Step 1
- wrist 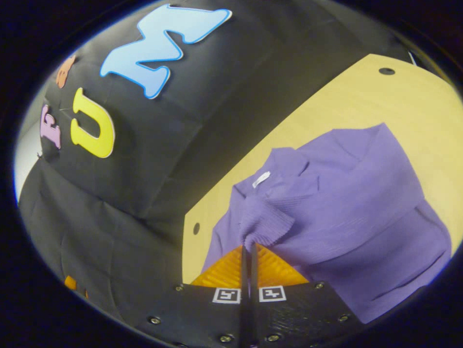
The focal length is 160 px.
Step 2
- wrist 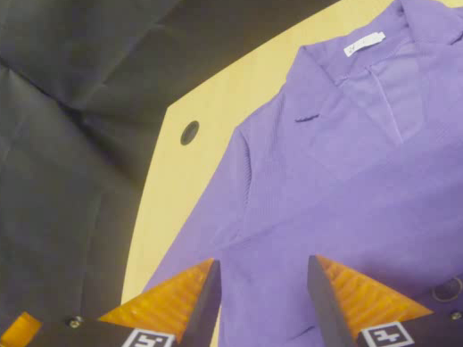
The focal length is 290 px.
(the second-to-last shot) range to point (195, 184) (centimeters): 63.1
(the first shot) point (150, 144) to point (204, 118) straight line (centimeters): 21.9
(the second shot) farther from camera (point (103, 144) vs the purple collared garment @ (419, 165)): point (103, 144)
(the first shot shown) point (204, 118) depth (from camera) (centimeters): 41.8
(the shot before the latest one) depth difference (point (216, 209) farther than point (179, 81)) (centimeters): 20.1
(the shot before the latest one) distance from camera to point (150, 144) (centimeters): 47.9
